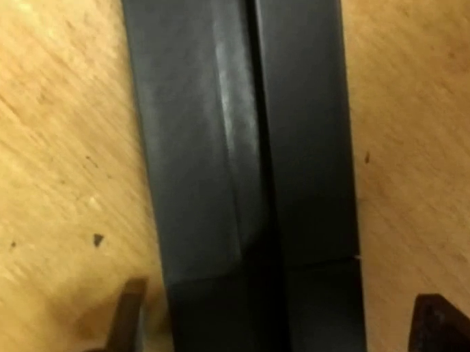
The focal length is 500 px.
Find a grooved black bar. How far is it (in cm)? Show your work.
Position in the image: (300, 29)
Endpoints: (276, 208), (355, 201)
Span in the image = √((355 - 276)² + (208 - 201)²) = 79 px
True span ≈ 2.6 cm
Depth = focal length · true span / span in the image = 500 · 2.6 / 79 = 16.5 cm
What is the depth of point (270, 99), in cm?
15.7
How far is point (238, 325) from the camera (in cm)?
16.9
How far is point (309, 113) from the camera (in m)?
0.159
